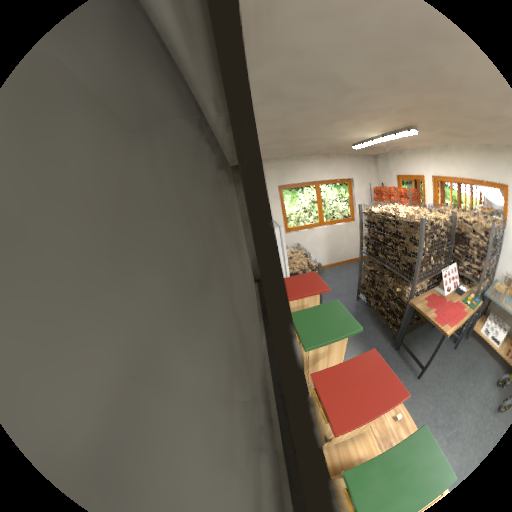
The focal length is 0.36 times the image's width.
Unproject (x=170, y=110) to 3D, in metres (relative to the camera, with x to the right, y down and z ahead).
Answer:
(-0.240, -0.409, 0.364)

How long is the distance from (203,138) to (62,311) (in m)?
1.018

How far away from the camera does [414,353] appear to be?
147.5 cm

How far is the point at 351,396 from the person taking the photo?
225mm

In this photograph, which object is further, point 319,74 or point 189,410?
point 319,74

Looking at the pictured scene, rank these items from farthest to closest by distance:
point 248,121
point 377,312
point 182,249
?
point 377,312, point 182,249, point 248,121

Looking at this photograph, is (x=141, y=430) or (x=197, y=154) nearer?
(x=141, y=430)

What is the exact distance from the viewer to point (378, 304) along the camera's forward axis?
223.2 centimetres

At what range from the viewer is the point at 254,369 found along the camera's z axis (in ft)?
3.528

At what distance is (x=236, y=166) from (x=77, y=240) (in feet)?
12.122

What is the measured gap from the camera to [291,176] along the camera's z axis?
348.1 centimetres

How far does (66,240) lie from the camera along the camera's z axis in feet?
0.321

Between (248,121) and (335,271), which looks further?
(335,271)

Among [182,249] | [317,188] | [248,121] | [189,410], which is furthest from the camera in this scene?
[317,188]

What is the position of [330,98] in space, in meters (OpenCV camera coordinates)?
(0.504, -1.066, 0.853)

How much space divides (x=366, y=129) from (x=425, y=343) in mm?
2799

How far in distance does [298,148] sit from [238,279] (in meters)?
2.427

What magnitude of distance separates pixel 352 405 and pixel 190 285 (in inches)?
15.99

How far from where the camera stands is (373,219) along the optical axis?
81.17 inches

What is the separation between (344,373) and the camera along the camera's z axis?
0.276 meters

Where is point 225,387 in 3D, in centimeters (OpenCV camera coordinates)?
(-8.7, 37.4, 42.7)

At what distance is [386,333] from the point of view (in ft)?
6.447

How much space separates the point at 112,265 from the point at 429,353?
9.546ft
